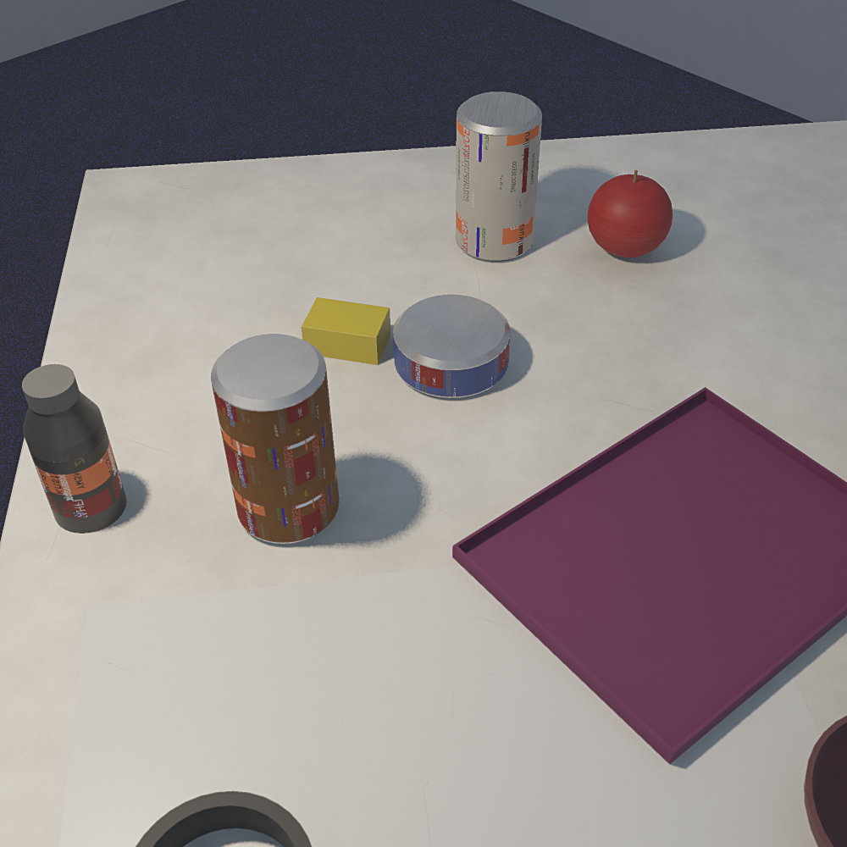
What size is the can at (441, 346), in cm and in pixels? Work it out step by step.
Physical size ≈ 8.2 cm
Endpoints: (394, 346), (509, 346)
Size in the image = 509 - 394 = 115 px
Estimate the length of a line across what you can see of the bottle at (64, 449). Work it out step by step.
Physical size ≈ 4.5 cm
Endpoints: (33, 460), (107, 435)
Size in the image = √((107 - 33)² + (460 - 435)²) = 78 px
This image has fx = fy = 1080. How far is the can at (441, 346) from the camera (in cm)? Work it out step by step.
Distance = focal length × physical size / size in the image = 1080 × 8.2 / 115 = 77.0 cm
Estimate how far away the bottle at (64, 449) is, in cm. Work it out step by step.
Distance = focal length × physical size / size in the image = 1080 × 4.5 / 78 = 62.3 cm
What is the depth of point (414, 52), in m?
3.259
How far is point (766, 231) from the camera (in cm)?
92.7
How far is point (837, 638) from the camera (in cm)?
62.5
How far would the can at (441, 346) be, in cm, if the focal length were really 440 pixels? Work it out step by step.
Distance = focal length × physical size / size in the image = 440 × 8.2 / 115 = 31.4 cm
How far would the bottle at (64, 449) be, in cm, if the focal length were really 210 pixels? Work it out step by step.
Distance = focal length × physical size / size in the image = 210 × 4.5 / 78 = 12.1 cm
